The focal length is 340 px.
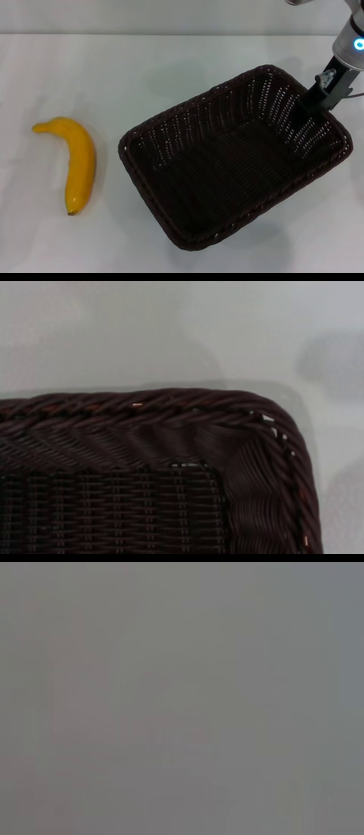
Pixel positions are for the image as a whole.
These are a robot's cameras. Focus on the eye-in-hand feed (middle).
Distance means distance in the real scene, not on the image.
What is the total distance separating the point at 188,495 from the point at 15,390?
0.551 ft

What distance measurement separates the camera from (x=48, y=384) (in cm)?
29.1

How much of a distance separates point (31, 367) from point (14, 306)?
0.058 m

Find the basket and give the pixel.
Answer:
(251, 451)

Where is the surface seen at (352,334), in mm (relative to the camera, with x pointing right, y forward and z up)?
(137, 287, 69)

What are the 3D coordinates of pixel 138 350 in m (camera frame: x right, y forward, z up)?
(-0.040, 0.290, 0.057)

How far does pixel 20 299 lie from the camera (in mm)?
301

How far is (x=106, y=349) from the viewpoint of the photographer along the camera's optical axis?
0.292 metres

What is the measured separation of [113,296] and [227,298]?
3.81 inches

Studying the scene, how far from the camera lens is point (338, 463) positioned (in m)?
0.273

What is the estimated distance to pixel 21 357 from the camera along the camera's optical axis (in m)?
0.294

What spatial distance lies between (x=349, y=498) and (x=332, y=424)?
5.9cm

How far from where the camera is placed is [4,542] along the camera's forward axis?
0.877ft

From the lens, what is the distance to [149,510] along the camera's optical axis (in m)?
0.265

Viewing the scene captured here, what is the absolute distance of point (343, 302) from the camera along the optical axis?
0.290 metres
